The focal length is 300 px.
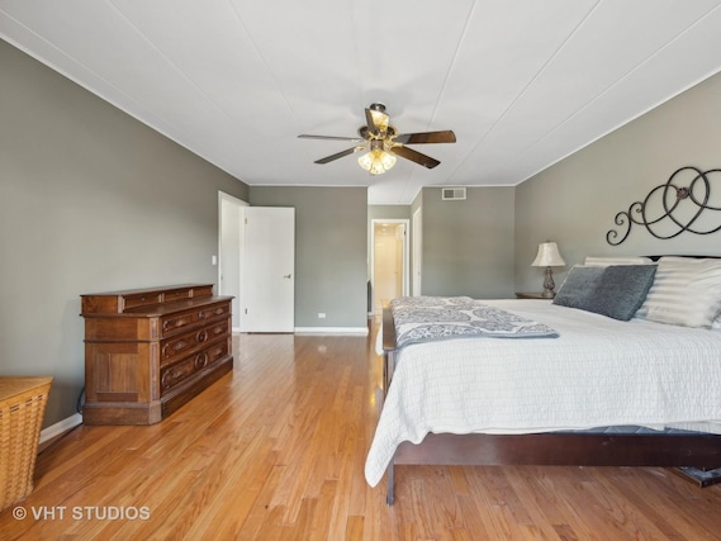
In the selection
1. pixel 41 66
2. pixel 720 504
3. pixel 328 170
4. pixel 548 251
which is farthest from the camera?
pixel 328 170

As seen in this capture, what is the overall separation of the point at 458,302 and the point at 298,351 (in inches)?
88.4

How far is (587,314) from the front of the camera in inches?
80.6

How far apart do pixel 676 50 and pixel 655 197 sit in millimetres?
1041

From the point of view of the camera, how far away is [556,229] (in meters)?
3.60

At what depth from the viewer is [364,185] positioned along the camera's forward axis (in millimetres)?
4823

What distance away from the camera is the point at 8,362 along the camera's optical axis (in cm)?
182

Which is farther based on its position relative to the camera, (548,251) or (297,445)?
(548,251)

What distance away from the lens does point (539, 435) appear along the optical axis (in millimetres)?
1330

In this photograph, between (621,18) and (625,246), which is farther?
(625,246)

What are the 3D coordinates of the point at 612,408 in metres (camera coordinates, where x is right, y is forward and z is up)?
(1.10, 1.25, -0.60)

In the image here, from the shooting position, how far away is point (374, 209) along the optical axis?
6769 mm

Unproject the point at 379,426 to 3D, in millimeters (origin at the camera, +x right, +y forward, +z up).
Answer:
(88, 1286, -667)

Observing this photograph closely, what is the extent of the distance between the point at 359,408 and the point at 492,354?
1.39 meters

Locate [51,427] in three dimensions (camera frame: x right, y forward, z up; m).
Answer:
(-1.94, 2.01, -0.99)

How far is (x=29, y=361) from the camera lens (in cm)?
193

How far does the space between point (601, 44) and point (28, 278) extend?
363 cm

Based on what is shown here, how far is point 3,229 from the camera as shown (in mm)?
1797

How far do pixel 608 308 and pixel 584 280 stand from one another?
1.46ft

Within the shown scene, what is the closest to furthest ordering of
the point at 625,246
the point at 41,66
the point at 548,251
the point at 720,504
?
the point at 720,504, the point at 41,66, the point at 625,246, the point at 548,251

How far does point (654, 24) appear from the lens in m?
1.50

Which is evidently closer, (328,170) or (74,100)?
(74,100)

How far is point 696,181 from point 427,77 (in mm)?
1974
